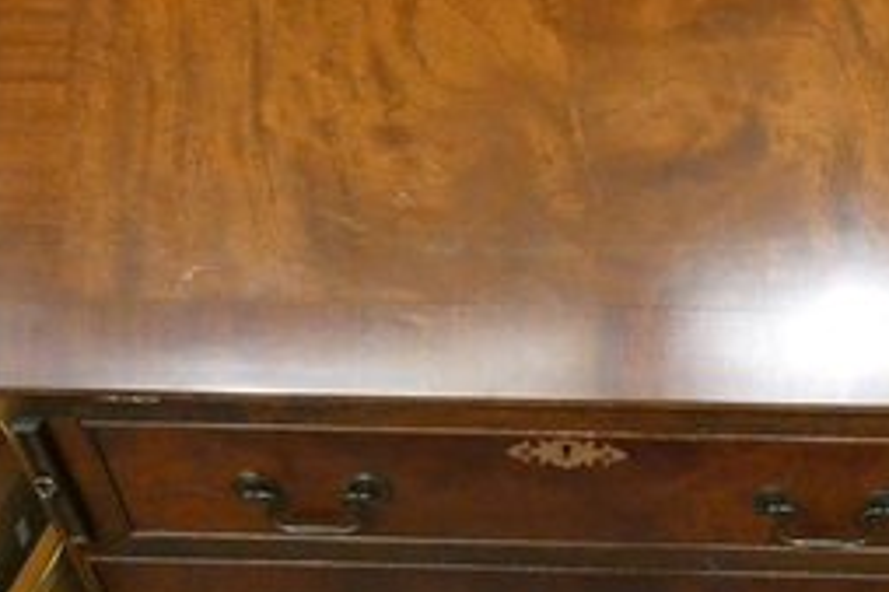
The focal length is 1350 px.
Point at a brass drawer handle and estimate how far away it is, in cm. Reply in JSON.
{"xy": [313, 527], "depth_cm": 95.1}
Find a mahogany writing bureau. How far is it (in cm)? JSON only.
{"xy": [575, 324], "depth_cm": 86.1}
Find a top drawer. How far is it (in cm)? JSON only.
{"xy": [596, 485], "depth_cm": 92.6}
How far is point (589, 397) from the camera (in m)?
0.857
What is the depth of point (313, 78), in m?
0.869
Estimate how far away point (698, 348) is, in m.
0.861
